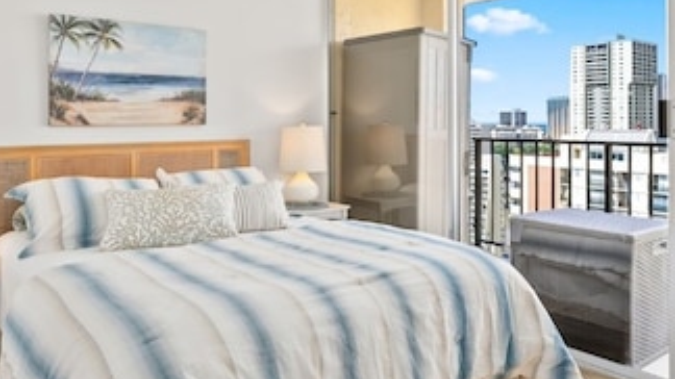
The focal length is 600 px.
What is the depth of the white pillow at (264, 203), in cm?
317.6
